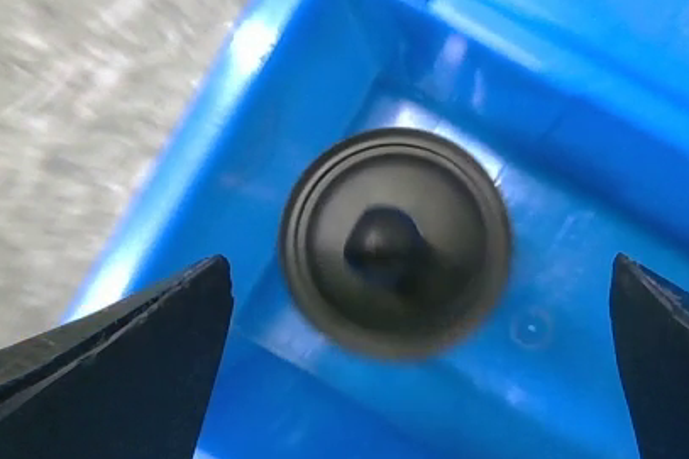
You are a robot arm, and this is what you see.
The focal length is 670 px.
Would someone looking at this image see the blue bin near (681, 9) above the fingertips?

Yes.

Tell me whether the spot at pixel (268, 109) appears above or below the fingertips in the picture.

Above.

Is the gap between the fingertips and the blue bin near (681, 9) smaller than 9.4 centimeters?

No.

